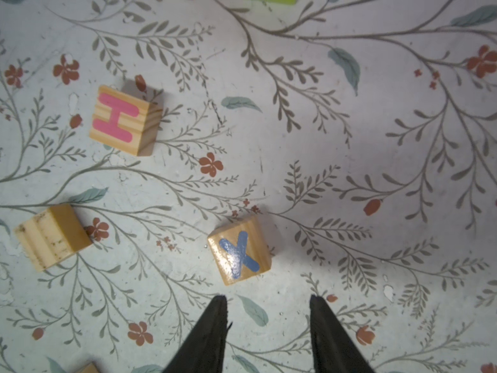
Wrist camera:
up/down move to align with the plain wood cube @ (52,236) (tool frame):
up: 0.3 centimeters
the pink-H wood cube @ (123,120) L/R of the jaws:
left
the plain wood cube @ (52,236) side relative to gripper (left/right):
left
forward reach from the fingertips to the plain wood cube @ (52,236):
4.4 centimeters
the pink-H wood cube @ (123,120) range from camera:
12.0 centimeters
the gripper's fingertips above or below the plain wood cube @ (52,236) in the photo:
below
